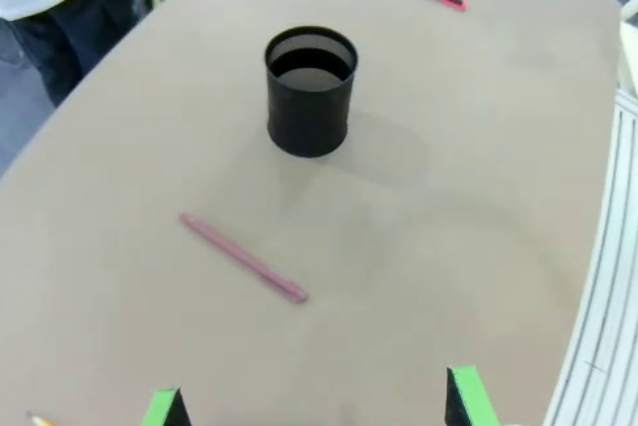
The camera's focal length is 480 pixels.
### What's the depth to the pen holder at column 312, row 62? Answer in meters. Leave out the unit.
0.433

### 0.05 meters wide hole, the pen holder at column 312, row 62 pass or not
no

